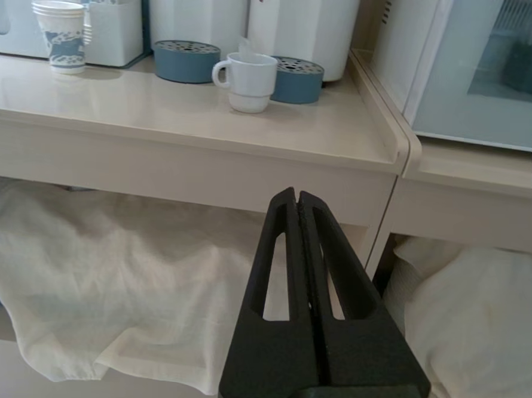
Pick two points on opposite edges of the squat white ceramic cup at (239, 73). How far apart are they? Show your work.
True span ≈ 8.6 cm
Edge pixels: (221, 61), (271, 95)
Span in the image = √((271 − 221)² + (95 − 61)²) = 60 px
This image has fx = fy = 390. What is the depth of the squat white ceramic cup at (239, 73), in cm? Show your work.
Distance from the camera = focal length × true span ÷ span in the image = 390 × 8.6 ÷ 60 = 55.9 cm
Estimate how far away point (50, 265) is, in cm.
76.9
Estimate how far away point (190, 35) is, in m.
0.73
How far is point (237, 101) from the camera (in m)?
0.57
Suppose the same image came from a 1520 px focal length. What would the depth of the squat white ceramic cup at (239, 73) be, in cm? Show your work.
Distance from the camera = focal length × true span ÷ span in the image = 1520 × 8.6 ÷ 60 = 217.9 cm
